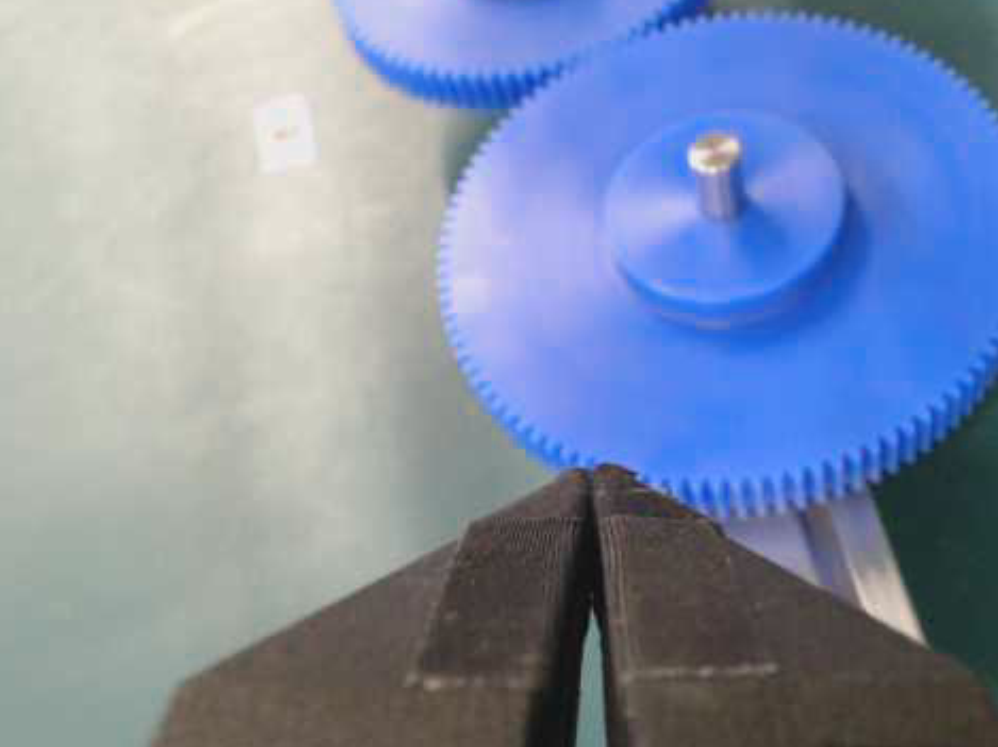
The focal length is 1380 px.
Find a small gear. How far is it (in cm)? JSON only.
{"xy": [522, 13], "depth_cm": 39.7}
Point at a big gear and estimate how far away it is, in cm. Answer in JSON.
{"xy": [741, 258], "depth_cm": 32.7}
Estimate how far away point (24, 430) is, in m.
0.42
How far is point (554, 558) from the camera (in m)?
0.12
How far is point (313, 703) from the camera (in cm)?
9.2
